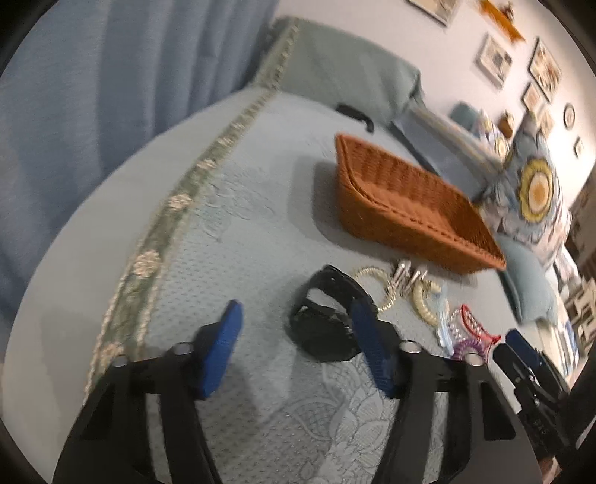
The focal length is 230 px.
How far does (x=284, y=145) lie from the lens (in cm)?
38.2

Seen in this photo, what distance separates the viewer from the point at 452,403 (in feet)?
0.17

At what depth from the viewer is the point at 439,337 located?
0.639ft

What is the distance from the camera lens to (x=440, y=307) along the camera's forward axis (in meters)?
0.22

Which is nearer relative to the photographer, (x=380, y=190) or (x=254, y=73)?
(x=380, y=190)

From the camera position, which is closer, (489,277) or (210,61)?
(489,277)

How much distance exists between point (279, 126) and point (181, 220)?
354 mm

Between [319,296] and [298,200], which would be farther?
[298,200]

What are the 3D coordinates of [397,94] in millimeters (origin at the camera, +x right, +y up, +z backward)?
(524, 796, -925)

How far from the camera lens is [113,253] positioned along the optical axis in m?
0.16

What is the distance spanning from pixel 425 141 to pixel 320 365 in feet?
3.13

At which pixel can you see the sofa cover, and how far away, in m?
(238, 238), 0.207 m

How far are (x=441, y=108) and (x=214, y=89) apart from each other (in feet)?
4.47

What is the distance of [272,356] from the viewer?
0.475ft

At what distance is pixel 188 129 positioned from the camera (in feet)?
1.20

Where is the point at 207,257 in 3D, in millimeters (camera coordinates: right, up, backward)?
(-76, -9, -184)

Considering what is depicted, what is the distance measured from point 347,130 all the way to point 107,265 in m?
0.68

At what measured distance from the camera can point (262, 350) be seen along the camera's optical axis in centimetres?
14.6

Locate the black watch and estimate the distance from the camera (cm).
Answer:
(327,319), 13.3 cm
